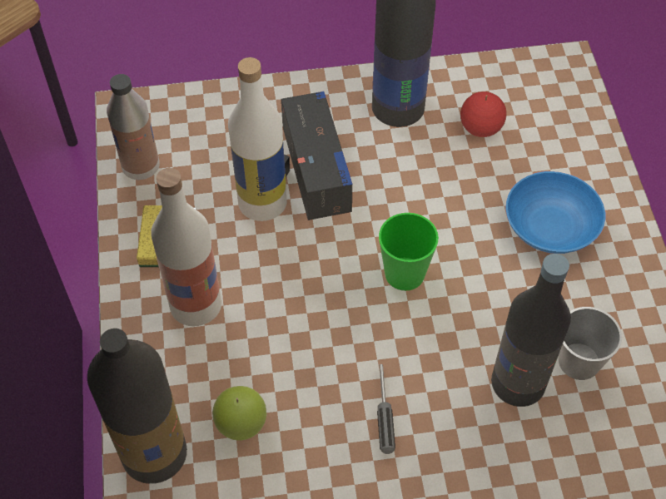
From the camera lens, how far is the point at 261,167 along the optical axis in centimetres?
151.4

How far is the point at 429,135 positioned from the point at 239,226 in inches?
13.77

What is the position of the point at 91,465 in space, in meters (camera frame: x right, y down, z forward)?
(-0.511, 0.458, 2.243)

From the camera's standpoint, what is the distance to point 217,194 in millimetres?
1652

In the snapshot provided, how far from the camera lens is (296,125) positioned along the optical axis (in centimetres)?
163.5

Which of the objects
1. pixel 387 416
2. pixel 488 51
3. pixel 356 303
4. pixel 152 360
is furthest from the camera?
pixel 488 51

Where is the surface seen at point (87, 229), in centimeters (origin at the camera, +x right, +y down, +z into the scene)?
(-59.8, -4.8, 258.0)

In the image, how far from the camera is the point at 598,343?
1478 mm

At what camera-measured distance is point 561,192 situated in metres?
1.634

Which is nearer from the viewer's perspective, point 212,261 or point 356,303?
point 212,261

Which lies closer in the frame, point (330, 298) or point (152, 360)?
point (152, 360)

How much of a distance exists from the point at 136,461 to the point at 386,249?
1.546 feet

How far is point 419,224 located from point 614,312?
311mm

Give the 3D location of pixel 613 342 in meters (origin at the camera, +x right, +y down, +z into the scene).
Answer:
(0.381, 0.126, 1.436)

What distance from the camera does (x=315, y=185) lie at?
5.152 ft

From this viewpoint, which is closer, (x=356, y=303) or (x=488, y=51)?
(x=356, y=303)

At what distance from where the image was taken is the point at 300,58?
2896mm

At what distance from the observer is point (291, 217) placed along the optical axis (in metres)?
1.627

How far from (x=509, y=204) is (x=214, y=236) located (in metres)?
0.449

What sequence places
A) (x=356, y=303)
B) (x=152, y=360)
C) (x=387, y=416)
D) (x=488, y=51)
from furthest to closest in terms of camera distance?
(x=488, y=51), (x=356, y=303), (x=387, y=416), (x=152, y=360)

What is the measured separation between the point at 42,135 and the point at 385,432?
5.449 feet

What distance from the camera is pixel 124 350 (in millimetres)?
1155

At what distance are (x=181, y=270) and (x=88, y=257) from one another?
1.203 metres
